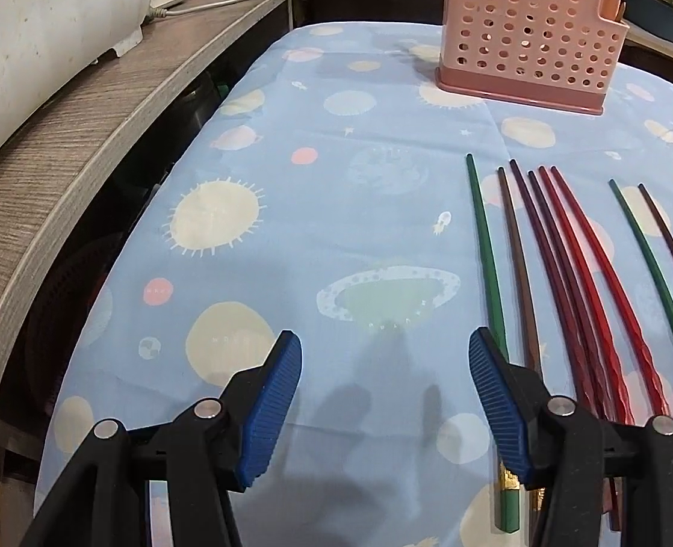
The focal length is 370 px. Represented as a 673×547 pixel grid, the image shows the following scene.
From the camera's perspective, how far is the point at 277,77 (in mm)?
343

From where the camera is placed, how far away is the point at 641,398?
13.8cm

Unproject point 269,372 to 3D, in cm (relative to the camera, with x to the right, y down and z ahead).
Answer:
(-1.9, 2.7, 9.9)

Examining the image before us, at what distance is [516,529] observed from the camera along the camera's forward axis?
117mm

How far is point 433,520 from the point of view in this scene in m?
0.126

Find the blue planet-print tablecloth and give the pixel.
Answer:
(322, 209)

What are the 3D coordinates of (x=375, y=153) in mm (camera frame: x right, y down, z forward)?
(27, -87, 258)

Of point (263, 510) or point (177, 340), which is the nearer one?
point (263, 510)

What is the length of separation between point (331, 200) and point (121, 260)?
147 millimetres

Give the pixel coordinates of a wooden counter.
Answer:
(52, 161)

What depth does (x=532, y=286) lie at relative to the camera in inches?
7.32

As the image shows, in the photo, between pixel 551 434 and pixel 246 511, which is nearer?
pixel 551 434

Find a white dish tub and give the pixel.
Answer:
(3,47)

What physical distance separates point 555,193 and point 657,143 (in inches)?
7.86

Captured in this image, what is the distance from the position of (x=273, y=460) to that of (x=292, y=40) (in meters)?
0.472

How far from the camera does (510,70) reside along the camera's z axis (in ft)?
0.911

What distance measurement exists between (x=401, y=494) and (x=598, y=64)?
387 mm

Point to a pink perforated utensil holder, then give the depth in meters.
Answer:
(527, 29), 0.244 meters

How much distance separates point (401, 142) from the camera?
264 mm

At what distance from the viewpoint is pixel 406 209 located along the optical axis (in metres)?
0.225
